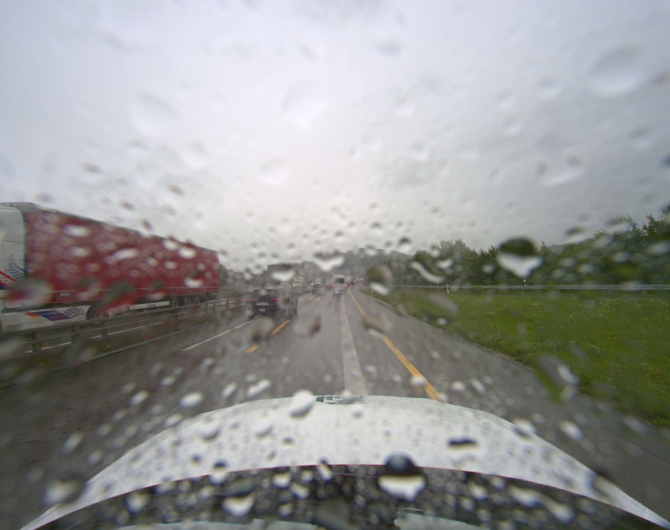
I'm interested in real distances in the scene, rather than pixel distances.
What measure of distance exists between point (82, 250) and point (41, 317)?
2.59m

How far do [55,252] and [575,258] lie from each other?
128 ft

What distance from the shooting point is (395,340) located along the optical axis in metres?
7.67

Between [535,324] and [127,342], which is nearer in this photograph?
[127,342]

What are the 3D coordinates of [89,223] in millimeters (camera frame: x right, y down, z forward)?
(-8959, -1489, 11216)

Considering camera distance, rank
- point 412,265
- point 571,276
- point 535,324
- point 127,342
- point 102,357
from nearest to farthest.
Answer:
point 102,357
point 127,342
point 535,324
point 571,276
point 412,265

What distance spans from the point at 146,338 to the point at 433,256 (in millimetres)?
53768

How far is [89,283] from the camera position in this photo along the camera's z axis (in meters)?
10.9

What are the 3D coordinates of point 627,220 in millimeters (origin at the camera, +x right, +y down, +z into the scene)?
(23248, -3396, 23990)

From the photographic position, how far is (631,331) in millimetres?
7507

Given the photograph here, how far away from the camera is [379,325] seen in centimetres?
1058

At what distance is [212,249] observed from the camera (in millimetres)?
21465

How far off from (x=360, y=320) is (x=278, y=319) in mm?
3386

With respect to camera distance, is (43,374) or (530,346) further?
(530,346)

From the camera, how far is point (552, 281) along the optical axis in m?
30.3

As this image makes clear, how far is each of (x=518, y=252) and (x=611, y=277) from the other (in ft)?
36.6

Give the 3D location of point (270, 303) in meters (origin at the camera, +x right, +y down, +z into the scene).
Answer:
(-2.64, 1.58, 12.32)

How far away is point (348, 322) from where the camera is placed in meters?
11.3

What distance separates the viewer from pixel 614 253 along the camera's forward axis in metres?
24.8

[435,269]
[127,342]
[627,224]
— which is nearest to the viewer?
[127,342]

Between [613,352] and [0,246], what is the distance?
14991 millimetres

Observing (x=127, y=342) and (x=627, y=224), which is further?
(x=627, y=224)

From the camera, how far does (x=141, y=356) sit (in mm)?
8055
